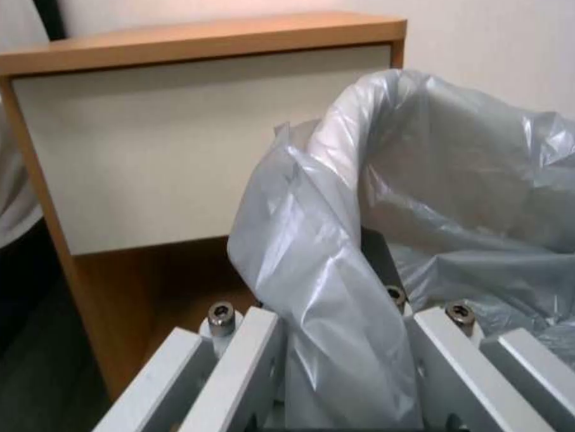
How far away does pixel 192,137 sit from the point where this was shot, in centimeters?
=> It's about 32.1 centimeters away.
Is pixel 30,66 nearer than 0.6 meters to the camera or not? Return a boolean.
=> True
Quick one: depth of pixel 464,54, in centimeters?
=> It's 62.2 centimeters away.
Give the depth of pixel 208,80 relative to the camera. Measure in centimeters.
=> About 30.1 centimeters.
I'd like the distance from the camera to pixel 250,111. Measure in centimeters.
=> Somewhere near 31.6 centimeters.
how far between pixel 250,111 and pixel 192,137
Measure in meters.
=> 0.064 meters
